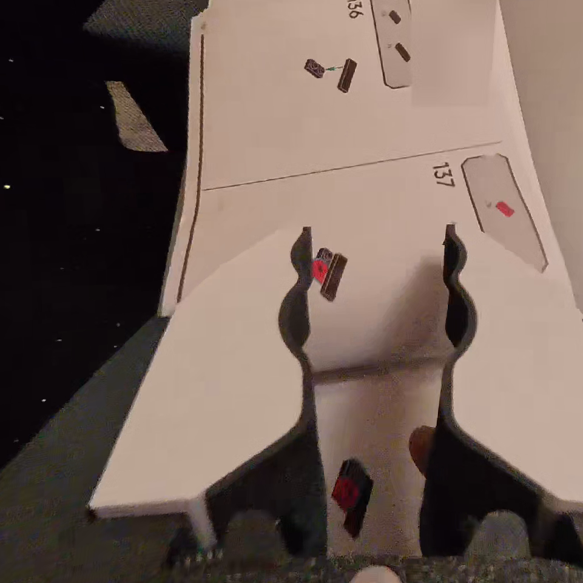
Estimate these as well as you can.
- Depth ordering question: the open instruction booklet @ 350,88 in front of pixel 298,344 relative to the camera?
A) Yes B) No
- B
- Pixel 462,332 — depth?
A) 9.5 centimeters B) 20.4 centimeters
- A
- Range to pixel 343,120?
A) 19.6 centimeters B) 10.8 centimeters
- A
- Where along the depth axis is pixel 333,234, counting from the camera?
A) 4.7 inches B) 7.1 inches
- B
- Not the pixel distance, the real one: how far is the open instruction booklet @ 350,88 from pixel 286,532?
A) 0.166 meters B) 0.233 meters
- A
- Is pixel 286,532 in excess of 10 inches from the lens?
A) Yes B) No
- B
